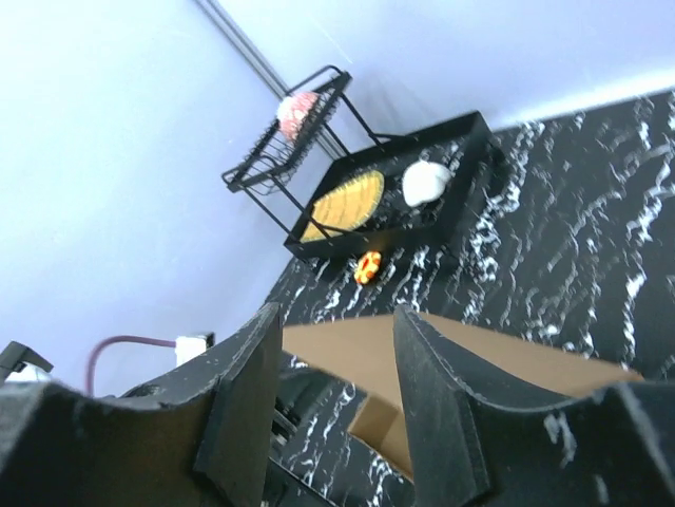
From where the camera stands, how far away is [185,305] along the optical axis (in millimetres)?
881

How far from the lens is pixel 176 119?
862mm

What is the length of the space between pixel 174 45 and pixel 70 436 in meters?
0.990

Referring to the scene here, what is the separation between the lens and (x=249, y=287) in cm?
97.1

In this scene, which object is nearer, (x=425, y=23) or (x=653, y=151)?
(x=653, y=151)

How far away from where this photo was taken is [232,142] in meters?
0.940

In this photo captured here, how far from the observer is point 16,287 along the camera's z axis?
700mm

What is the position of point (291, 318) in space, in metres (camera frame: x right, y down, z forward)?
(-0.103, 0.123, 0.848)

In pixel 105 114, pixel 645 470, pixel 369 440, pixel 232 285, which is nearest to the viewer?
pixel 645 470

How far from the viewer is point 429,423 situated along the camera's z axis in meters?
0.091

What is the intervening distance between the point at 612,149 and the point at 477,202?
206mm

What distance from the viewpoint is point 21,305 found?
705mm

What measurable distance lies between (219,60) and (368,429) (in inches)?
32.47

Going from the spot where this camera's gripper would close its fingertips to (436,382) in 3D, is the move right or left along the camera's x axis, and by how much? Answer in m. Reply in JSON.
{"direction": "right", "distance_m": 0.021}

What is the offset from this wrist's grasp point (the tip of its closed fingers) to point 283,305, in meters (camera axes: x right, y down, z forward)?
(-0.125, 0.084, 0.746)

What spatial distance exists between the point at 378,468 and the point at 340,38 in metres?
0.767

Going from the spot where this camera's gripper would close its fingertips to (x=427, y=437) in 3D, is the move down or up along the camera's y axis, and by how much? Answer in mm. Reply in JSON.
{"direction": "down", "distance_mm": 21}

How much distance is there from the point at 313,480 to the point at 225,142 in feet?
2.328

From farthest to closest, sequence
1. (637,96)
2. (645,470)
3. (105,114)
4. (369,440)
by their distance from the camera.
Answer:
(105,114) > (637,96) > (369,440) > (645,470)

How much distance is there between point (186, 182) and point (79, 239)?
0.763ft

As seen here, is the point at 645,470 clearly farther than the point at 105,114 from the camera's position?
No

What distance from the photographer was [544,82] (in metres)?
0.702

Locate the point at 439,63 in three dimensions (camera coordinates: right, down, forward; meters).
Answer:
(0.181, -0.361, 0.764)

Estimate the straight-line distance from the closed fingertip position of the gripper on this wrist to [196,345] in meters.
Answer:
0.335

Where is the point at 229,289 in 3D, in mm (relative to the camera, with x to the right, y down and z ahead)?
(-256, 72, 940)

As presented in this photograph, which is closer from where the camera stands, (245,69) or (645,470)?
(645,470)

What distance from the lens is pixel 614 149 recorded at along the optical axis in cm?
58.8
